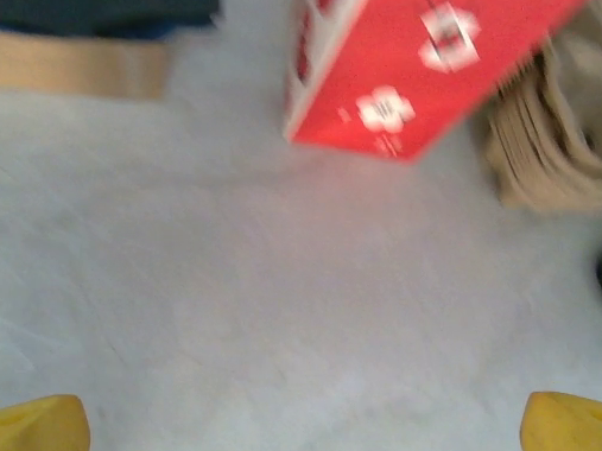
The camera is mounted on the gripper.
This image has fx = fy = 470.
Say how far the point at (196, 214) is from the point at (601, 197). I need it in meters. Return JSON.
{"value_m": 0.289}
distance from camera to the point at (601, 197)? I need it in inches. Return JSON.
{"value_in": 13.2}
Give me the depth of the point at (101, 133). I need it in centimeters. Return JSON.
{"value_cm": 32.0}
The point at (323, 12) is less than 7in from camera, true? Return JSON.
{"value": false}
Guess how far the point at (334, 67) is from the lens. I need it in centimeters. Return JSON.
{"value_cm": 28.7}
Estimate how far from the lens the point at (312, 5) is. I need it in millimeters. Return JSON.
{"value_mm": 299}
